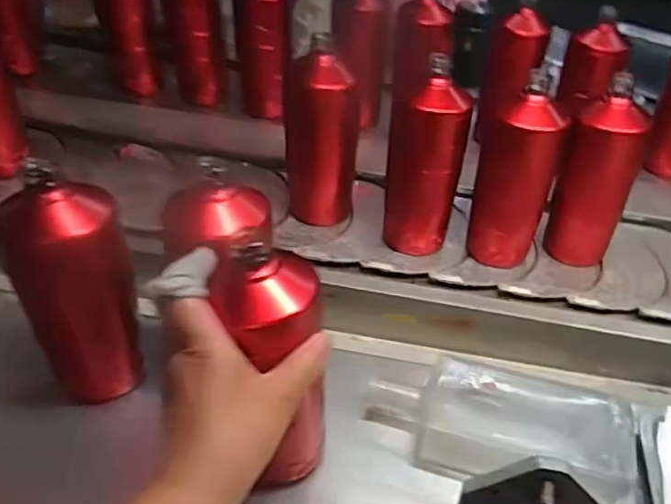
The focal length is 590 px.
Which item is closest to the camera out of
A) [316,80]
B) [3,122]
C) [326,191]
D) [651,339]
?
[651,339]

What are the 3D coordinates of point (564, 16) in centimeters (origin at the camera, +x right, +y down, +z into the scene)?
(60.0, -61.3, 148.7)

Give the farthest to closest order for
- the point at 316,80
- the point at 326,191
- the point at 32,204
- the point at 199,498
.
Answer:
the point at 326,191 → the point at 316,80 → the point at 32,204 → the point at 199,498

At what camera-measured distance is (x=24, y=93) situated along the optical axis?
1.135 m

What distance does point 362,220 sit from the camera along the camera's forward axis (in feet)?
2.424

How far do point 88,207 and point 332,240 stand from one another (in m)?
0.292

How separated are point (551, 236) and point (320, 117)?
0.298 metres

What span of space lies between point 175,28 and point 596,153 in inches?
26.98

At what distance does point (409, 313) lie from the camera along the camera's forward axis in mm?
619

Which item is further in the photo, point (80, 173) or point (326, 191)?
point (80, 173)

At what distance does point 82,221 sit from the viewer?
472mm

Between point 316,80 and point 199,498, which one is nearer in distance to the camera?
point 199,498

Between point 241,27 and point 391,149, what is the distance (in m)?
0.387

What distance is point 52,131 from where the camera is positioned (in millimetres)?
863

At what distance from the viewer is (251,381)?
14.04 inches

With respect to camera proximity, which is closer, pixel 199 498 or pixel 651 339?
pixel 199 498

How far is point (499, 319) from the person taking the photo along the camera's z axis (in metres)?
0.597

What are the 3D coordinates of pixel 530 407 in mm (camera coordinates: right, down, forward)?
(164, 131, 476)

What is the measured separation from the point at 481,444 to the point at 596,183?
31.8 centimetres

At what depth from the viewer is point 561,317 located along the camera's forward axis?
59.1 cm

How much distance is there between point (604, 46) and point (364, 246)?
420 mm

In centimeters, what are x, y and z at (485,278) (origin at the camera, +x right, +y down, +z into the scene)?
(16.8, 2.9, 63.7)

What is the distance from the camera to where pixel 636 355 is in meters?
0.572
